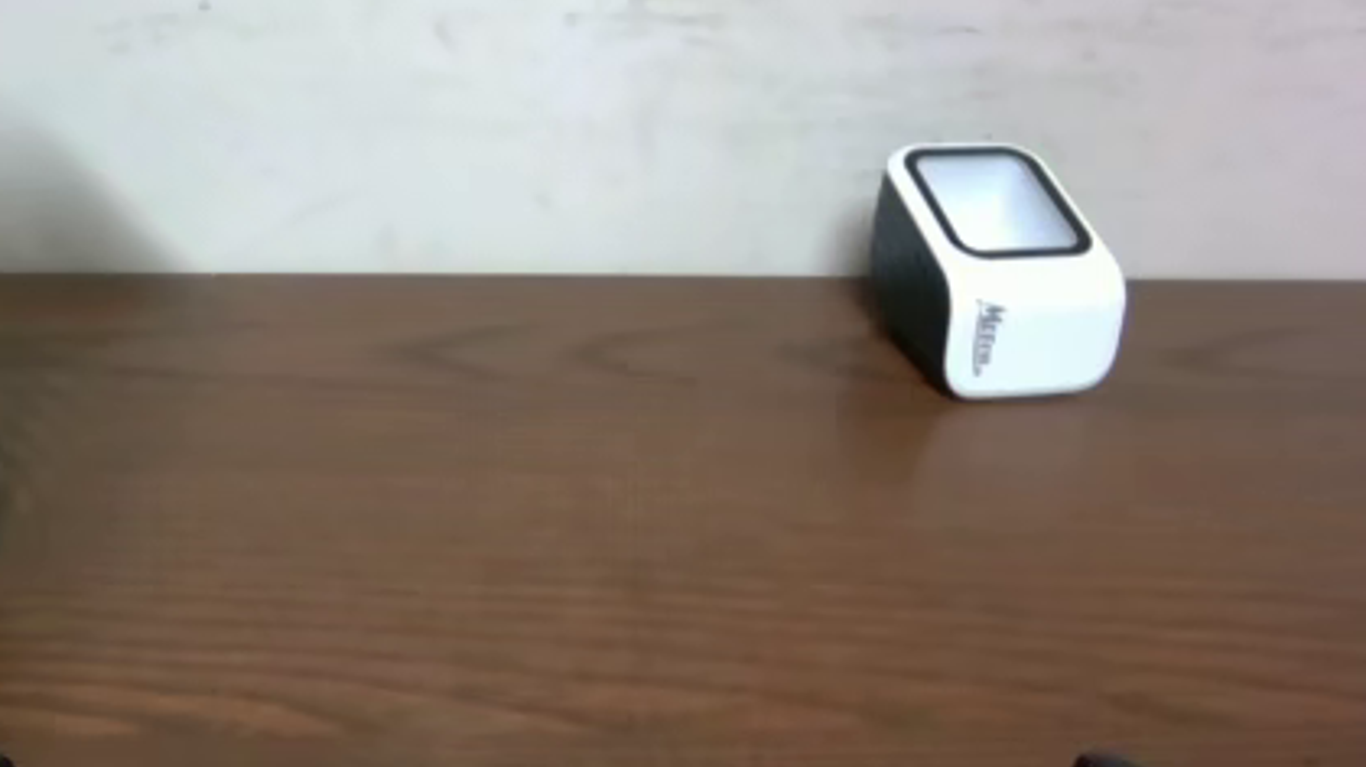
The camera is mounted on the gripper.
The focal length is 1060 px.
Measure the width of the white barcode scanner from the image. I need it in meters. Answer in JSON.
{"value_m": 0.119}
